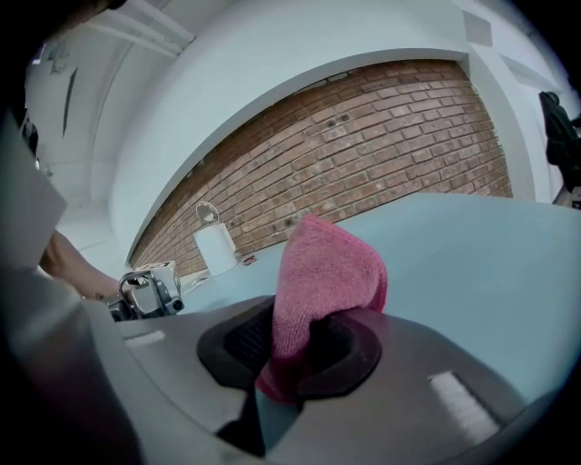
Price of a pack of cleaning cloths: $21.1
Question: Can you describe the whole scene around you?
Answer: My gripper is holding a pink cloth over a pale blue surface. Behind it is a white wall with a section of exposed brick, and a white cylindrical object stands towards the left. Part of a person's arm is visible at the left, near a metallic device.

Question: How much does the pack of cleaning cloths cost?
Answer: The pack of cleaning cloths costs $21.1.

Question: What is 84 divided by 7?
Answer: It's 12

Question: Range to the spot at pixel column 195, row 195? I need it in centimeters. No need to be exact.
Answer: approximately 82 centimetres

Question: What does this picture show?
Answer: A wide-angle view of a gripper holding a pink cloth above a pale blue surface, with a brick and white wall behind.

Question: Looking at this photo, what's the depth of the cloth at column 323, row 281? I need it in centimeters. No need to be exact.
Answer: approximately 8 centimetres

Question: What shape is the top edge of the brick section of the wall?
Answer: Curved, like an arch

